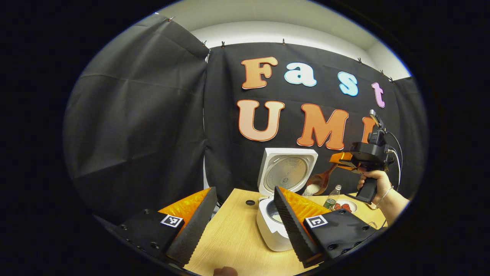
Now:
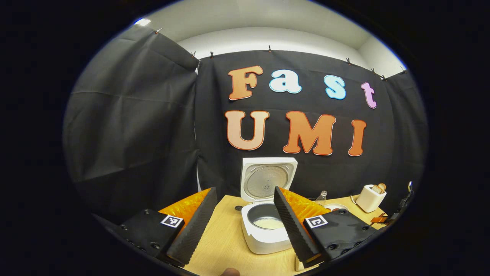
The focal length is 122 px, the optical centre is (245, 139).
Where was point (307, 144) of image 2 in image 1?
[320, 137]
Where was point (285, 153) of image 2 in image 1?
[299, 145]
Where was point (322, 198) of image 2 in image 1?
[336, 192]
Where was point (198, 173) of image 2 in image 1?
[205, 165]
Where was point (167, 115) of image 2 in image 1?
[176, 102]
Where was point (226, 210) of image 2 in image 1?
[237, 205]
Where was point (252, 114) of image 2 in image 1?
[267, 104]
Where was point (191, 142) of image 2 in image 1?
[199, 132]
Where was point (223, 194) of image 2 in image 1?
[232, 189]
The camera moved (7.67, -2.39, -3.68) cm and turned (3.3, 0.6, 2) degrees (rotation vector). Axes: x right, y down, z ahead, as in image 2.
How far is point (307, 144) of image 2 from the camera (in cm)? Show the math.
Match in image 1: (320, 137)
Lens distortion: too large to triangulate
Depth by eye ≈ 73.4 cm
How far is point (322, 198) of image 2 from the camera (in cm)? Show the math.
Match in image 1: (336, 192)
Lens distortion: too large to triangulate
Depth by eye ≈ 43.6 cm
